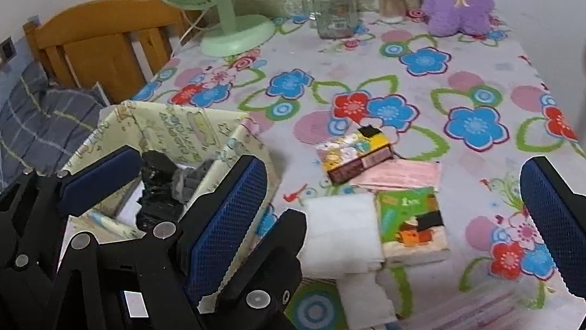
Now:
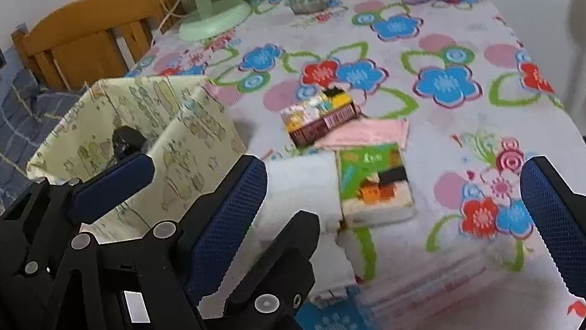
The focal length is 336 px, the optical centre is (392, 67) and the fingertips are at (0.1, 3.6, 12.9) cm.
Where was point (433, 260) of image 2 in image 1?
[466, 299]
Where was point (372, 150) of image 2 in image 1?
[409, 194]
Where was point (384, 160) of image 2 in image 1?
[422, 205]
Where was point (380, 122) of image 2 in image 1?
[414, 164]
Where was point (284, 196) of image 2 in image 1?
[326, 238]
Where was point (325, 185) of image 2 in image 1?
[366, 228]
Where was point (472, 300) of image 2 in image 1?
out of view
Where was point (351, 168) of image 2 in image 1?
[391, 212]
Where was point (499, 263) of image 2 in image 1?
[525, 302]
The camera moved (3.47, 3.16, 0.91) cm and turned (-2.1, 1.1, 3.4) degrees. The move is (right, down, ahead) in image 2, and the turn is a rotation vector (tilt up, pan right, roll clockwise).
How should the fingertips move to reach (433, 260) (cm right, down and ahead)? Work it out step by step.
Same point in image 1: (466, 299)
Lens distortion: too large to triangulate
Estimated depth: about 21.1 cm
Right of the camera: about 3.0 cm
Down from the camera: about 13.8 cm
Offset = (right, down, depth) - fingertips = (3.0, 13.8, 21.1) - (0.1, 3.6, 12.9) = (2.9, 10.2, 8.2) cm
Between the fingers? no
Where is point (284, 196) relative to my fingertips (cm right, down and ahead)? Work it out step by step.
Same point in image 1: (326, 238)
Lens distortion: too large to triangulate
Estimated depth: about 24.2 cm
Right of the camera: about -8.6 cm
Down from the camera: about 10.2 cm
Offset = (right, down, depth) - fingertips = (-8.6, 10.2, 24.2) - (0.1, 3.6, 12.9) = (-8.7, 6.6, 11.3) cm
Between the fingers? no
